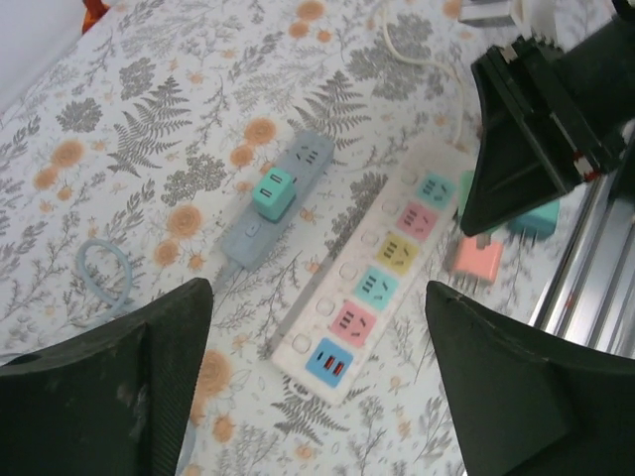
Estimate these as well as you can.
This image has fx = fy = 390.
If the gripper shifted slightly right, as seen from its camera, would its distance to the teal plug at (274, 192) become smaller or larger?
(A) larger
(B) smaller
A
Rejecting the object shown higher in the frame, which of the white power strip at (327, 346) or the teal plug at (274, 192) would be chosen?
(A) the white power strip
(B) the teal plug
A
